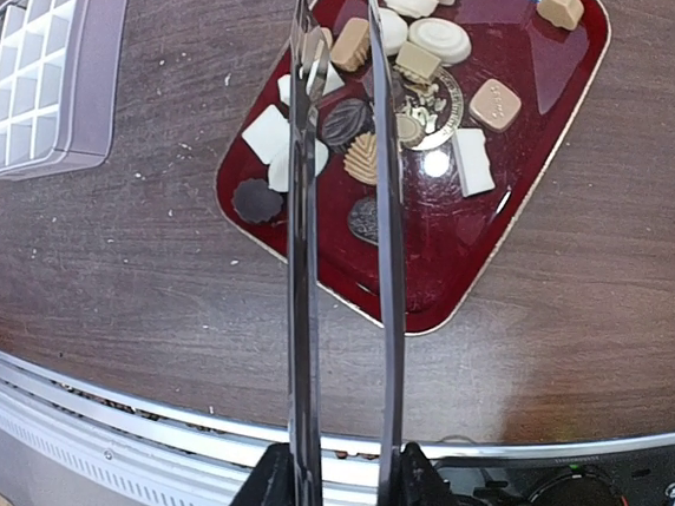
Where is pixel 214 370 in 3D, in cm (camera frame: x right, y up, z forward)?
(-9.1, -8.8, 27.9)

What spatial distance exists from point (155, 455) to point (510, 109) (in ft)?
1.27

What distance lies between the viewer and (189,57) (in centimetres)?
26.0

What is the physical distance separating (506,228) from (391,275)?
13.4 cm

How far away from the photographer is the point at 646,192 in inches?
7.62

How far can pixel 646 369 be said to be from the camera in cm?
20.2

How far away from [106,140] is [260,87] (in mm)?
142

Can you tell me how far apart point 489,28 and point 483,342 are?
0.632 feet

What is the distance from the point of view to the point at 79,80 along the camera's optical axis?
242 mm

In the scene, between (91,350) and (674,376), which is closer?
(674,376)

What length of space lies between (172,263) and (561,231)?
0.26 meters

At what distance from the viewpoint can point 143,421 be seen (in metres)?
0.31

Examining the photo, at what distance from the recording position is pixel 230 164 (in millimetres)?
240

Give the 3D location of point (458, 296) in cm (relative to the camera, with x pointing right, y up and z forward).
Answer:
(6.7, -2.4, 21.4)

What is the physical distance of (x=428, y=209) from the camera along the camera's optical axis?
0.23 metres

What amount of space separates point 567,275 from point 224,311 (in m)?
0.23

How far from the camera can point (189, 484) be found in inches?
11.71

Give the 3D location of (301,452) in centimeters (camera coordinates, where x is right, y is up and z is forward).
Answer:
(-0.8, -4.5, 8.2)

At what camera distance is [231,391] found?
277 mm

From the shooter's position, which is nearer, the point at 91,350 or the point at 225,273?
the point at 225,273

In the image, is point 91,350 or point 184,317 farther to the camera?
point 91,350
